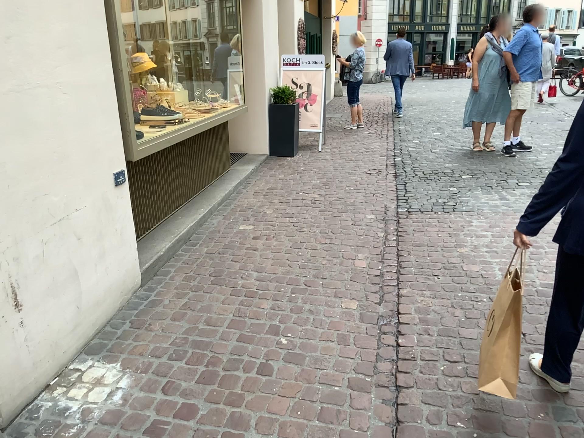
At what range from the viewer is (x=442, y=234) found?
381 cm

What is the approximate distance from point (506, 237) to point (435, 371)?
184 centimetres

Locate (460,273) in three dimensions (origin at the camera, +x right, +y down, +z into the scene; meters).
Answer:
(1.14, 0.36, 3.17)

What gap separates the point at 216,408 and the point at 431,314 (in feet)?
4.31

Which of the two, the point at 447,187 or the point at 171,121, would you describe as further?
the point at 447,187

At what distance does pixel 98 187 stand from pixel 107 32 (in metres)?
0.83

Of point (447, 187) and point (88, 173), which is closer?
point (88, 173)

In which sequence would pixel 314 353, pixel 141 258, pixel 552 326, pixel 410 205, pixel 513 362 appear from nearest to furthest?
pixel 513 362
pixel 552 326
pixel 314 353
pixel 141 258
pixel 410 205

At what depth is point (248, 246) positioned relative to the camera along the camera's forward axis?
365cm

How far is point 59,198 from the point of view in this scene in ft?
7.25

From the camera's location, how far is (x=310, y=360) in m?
2.36

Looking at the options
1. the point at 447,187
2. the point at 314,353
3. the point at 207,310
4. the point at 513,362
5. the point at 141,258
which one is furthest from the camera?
the point at 447,187

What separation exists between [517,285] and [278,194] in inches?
130

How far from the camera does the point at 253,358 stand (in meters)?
2.37

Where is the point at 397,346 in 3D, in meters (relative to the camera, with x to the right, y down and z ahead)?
(0.56, 0.64, 2.45)

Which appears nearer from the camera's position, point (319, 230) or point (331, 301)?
point (331, 301)

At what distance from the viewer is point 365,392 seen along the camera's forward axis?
7.03 feet

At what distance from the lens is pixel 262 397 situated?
6.93 feet

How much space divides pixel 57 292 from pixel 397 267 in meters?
2.12

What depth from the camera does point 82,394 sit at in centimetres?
213

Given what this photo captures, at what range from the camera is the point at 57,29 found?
215 cm

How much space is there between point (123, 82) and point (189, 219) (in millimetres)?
1475

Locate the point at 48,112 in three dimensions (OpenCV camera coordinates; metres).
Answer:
(-1.04, -0.47, 2.11)
